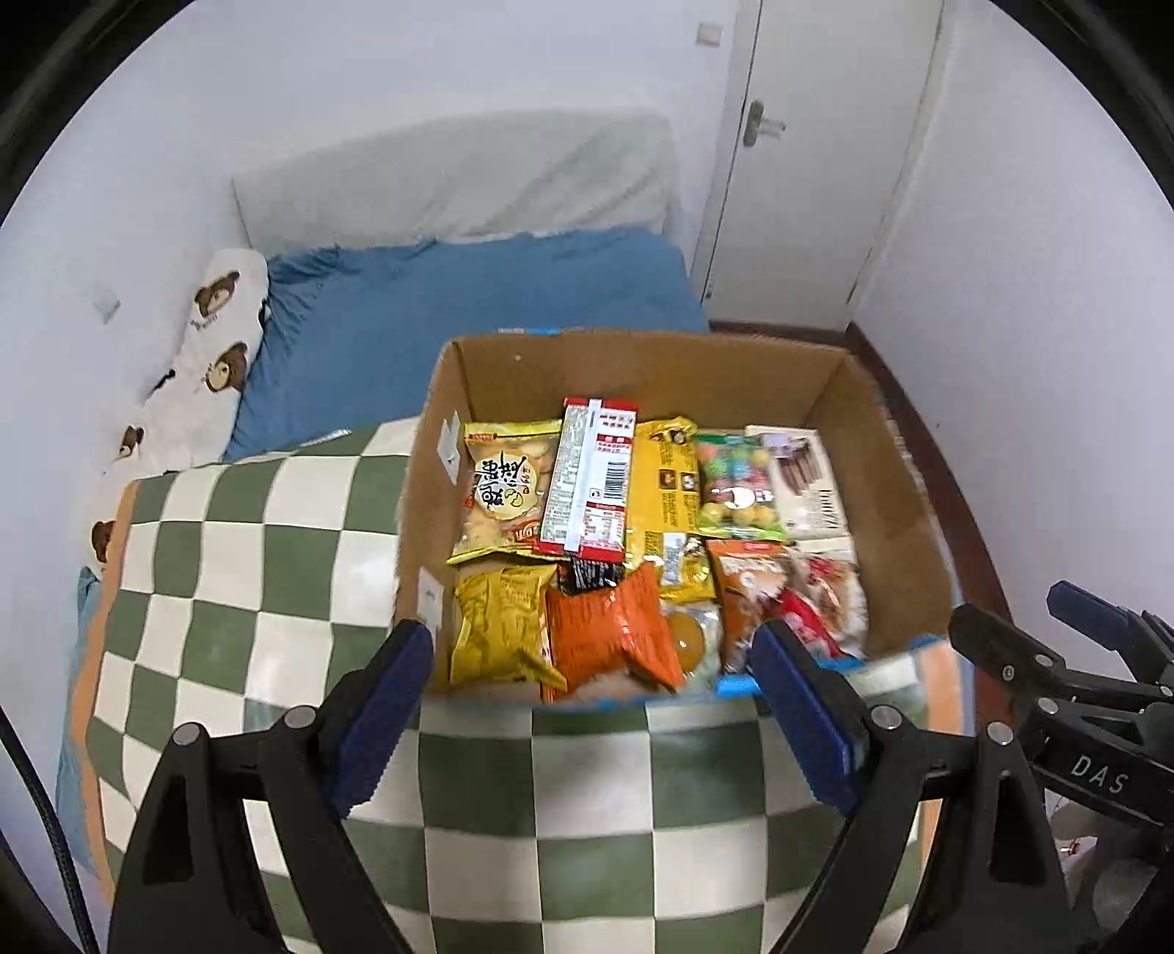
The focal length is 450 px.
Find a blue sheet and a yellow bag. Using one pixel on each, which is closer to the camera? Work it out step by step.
Blue sheet: at (470, 308), depth ≈ 108.1 cm
Yellow bag: at (498, 623), depth ≈ 27.6 cm
Depths: 27.6 < 108.1
Answer: yellow bag
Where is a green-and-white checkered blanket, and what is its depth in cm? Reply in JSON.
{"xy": [243, 558], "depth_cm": 30.5}
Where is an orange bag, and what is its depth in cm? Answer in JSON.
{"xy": [616, 632], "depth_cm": 26.7}
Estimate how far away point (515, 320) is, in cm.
105.6
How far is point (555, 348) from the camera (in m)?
0.329
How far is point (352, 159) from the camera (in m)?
1.003
